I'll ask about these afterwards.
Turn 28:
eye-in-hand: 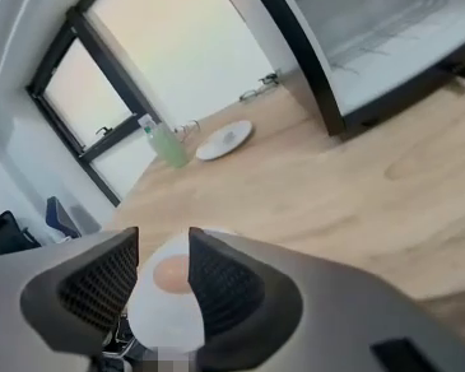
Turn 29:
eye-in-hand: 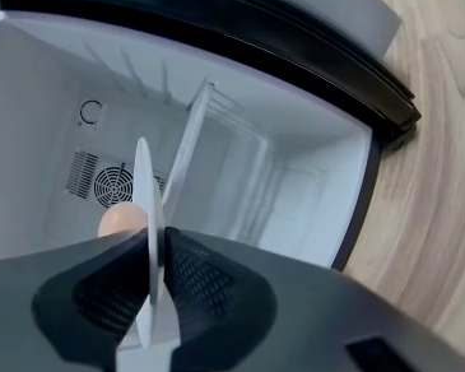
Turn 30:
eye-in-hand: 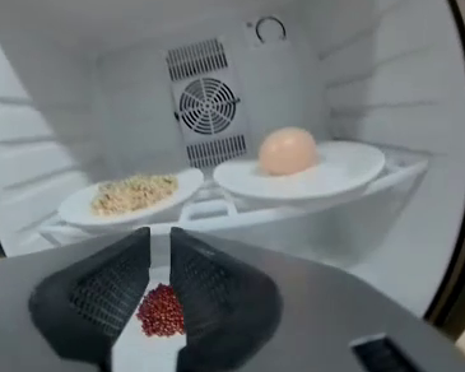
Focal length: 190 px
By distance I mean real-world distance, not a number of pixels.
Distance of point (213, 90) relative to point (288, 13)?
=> roughly 17.3 centimetres
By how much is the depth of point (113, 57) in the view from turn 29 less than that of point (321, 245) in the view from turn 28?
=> 5.7 centimetres
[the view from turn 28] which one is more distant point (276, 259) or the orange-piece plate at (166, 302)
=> the orange-piece plate at (166, 302)
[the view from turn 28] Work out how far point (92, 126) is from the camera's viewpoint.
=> roughly 117.8 centimetres
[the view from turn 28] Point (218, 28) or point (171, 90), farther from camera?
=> point (171, 90)
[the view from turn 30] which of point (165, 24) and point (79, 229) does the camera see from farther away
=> point (165, 24)
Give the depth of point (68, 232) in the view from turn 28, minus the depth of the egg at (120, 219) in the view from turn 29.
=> 103.7 centimetres
